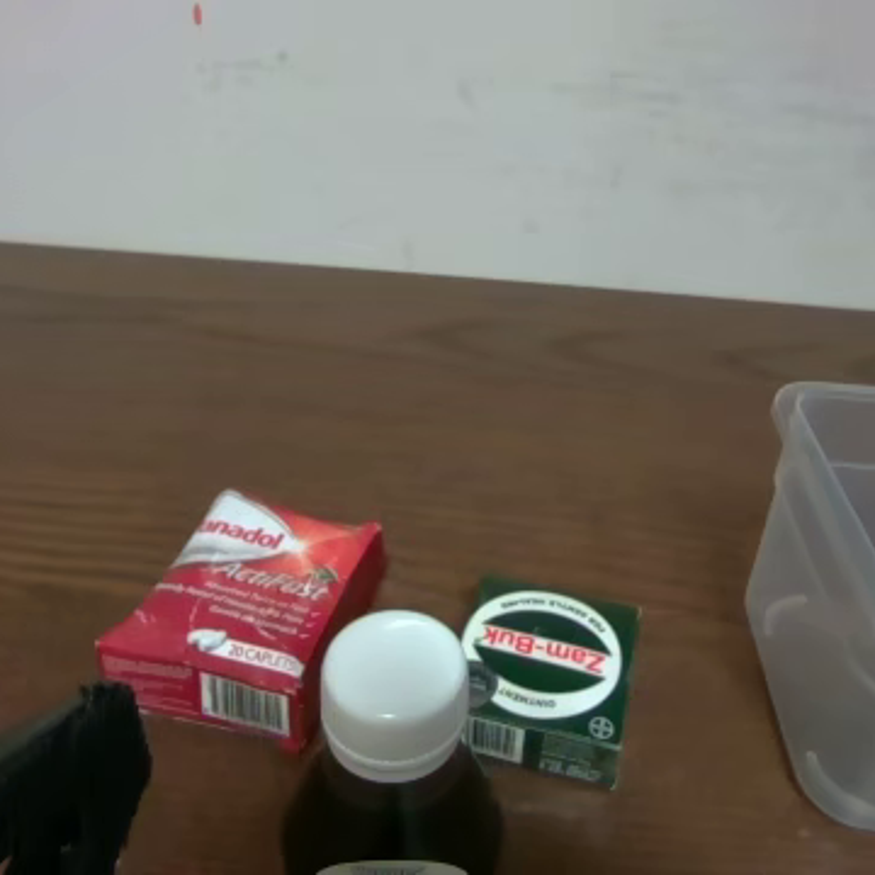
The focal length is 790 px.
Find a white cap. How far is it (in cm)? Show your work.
Position in the image: (392, 672)
Edges: (394, 611), (394, 781)
Apparent span = 781 − 611 = 170 px
Physical span ≈ 3.4 cm
Depth = focal length × physical span / apparent span = 790 × 3.4 / 170 = 15.8 cm
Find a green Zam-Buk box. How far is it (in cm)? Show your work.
Position in the image: (550, 640)
Edges: (527, 766), (565, 595)
Apparent span = √((565 − 527)² + (766 − 595)²) = 175 px
Physical span ≈ 6.2 cm
Depth = focal length × physical span / apparent span = 790 × 6.2 / 175 = 28.0 cm
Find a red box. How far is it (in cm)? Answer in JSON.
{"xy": [215, 652], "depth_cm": 25.4}
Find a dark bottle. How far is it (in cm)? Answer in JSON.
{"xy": [392, 810], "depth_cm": 16.4}
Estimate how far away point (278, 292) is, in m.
0.56
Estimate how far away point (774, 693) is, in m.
0.30
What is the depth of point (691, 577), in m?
0.35
